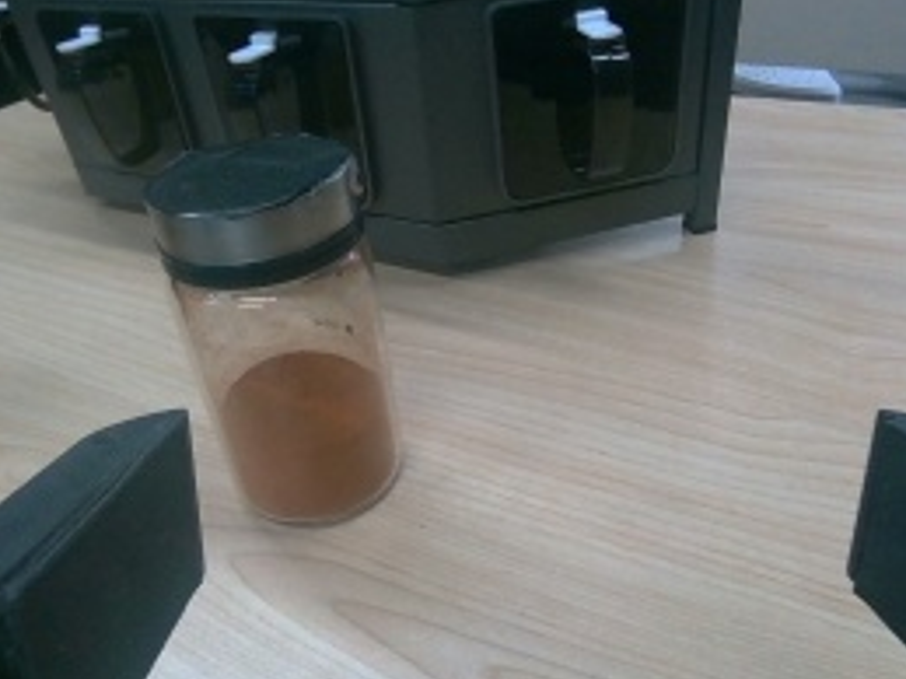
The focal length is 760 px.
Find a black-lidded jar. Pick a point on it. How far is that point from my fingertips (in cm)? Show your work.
Where the fingertips would meet: at (517, 437), depth ≈ 11.2 cm
Black-lidded jar: at (281, 341), depth ≈ 20.2 cm
Forward = object depth − fingertip depth = 20.2 − 11.2 = 9.0 cm
Right of the fingertips ≈ -5.5 cm
Down from the fingertips ≈ -2.0 cm
Straight-line distance = √(forward² + right² + down²) = √(9.0² + (-5.5)² + (-2.0)²) = 10.7 cm
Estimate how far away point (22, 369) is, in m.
0.318
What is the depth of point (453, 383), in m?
0.295
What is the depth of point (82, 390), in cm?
30.5
